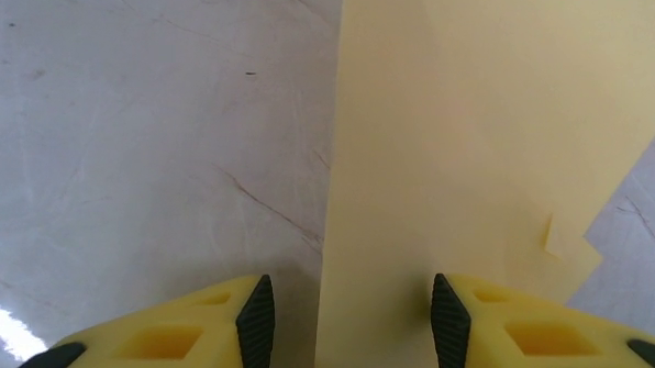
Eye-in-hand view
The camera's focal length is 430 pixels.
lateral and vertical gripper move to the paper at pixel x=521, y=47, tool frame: Right: 5.0 cm, up: 3.9 cm
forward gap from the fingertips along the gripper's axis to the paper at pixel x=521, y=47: 5.7 cm
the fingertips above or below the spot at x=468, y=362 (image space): Above
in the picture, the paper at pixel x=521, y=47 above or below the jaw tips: Above
